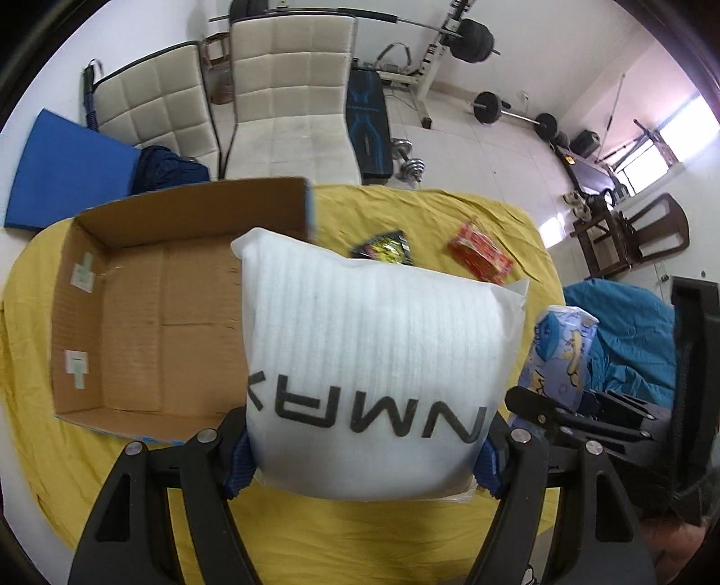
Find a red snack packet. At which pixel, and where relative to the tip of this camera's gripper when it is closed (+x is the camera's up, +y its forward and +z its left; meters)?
(479, 258), offset (0.106, 0.254, -0.177)

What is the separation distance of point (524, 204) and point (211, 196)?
1.863 metres

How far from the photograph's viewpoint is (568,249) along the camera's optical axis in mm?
1528

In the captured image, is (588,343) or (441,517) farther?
(441,517)

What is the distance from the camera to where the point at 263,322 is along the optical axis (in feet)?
0.243

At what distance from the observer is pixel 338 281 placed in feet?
0.255

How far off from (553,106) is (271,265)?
10.003ft

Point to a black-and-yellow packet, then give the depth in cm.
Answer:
(382,247), 36.4 cm

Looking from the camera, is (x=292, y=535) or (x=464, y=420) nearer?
(x=464, y=420)

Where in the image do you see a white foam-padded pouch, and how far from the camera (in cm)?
(378, 360), 7.4 cm

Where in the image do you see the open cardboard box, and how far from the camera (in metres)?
[148,315], 0.288 metres

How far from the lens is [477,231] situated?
0.400 metres

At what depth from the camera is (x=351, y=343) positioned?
7.4 cm

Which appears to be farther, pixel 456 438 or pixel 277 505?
pixel 277 505

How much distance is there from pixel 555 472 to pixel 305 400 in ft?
0.266

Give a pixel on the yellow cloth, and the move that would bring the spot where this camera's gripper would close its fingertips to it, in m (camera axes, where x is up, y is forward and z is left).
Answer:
(405,531), offset (-0.279, 0.156, -0.060)

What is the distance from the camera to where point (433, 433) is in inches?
2.98

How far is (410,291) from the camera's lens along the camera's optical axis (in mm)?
80

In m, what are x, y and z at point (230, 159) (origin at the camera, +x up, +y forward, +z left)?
(0.468, 0.716, 0.418)

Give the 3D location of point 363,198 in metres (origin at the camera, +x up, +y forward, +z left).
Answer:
(0.161, 0.390, -0.003)

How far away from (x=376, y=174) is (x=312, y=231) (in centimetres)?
110.7

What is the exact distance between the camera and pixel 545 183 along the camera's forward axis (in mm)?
1668
